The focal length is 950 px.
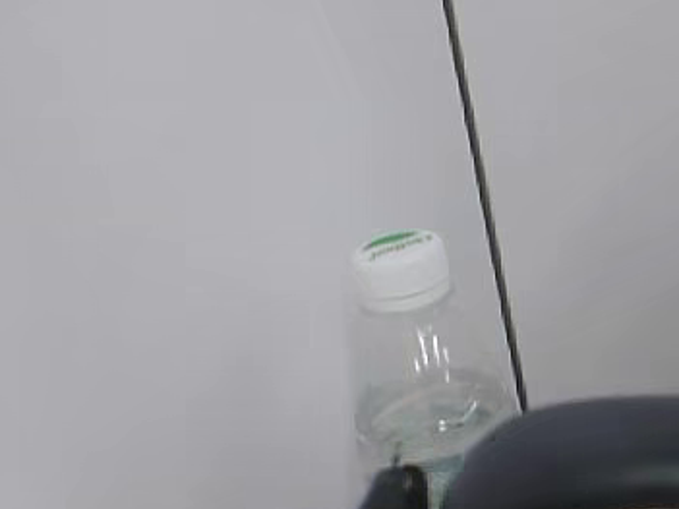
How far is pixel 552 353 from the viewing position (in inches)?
17.57

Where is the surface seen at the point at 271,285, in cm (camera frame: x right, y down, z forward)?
(-2.9, 1.4, 41.8)

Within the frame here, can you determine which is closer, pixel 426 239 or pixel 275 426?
pixel 426 239

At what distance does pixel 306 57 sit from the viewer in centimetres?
38.2

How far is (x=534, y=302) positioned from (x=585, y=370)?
4.8 cm

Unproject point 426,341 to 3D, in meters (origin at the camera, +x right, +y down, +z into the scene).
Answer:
(0.031, 0.031, 0.339)

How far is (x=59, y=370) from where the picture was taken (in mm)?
421

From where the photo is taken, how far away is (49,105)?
0.38 metres

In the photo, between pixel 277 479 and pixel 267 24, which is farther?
pixel 277 479

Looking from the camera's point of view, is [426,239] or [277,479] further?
[277,479]

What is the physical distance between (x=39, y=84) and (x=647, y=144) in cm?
25.1

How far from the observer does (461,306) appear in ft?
1.42

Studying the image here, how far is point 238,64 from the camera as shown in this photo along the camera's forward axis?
0.38 m

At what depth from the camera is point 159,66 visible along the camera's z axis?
1.240ft

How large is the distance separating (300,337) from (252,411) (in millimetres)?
43

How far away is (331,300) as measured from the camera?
424mm

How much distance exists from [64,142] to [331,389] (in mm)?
158

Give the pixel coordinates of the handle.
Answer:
(589,436)
